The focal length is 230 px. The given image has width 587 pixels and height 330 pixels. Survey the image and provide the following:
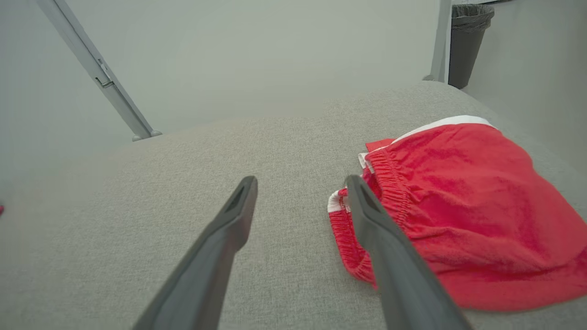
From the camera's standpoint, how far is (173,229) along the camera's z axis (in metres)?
0.233

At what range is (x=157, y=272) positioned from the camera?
0.663 ft

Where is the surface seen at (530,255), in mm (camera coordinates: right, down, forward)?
(141, 55, 127)

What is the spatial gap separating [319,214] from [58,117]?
0.959 m

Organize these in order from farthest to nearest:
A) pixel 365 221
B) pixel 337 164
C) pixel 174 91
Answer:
pixel 174 91 → pixel 337 164 → pixel 365 221

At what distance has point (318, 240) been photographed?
195 mm

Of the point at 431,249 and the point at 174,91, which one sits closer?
the point at 431,249

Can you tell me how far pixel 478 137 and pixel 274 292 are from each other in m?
0.209

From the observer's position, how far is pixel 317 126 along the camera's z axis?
1.084 ft

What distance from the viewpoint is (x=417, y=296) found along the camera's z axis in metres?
0.057

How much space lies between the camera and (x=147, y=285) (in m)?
0.196

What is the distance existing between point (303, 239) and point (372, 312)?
7.3cm

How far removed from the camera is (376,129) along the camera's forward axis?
0.974ft

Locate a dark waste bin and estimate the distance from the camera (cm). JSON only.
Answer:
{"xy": [470, 41], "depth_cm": 87.9}

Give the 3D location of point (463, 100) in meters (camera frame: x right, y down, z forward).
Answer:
(0.255, -0.096, 0.334)

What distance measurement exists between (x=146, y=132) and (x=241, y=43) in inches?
17.85

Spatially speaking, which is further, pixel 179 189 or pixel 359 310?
pixel 179 189

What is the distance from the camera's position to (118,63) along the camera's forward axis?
0.617 m
